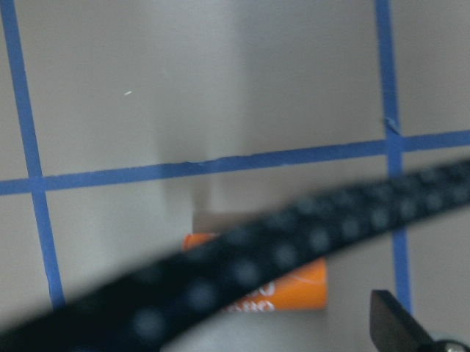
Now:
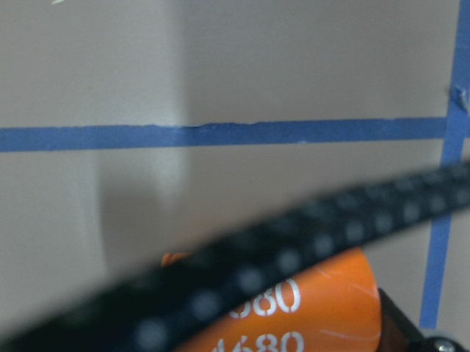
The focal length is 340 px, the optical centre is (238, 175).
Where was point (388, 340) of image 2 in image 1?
on the gripper
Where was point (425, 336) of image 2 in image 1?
on the gripper
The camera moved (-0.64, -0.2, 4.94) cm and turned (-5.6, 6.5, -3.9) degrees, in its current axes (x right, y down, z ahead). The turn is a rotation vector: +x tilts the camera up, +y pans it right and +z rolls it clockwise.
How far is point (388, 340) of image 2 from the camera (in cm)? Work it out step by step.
Same point in image 1: it moves with the camera, so can't triangulate
Estimated depth ≈ 11.1 cm
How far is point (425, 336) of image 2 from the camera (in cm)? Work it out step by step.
Same point in image 1: it moves with the camera, so can't triangulate
Estimated depth ≈ 10.3 cm
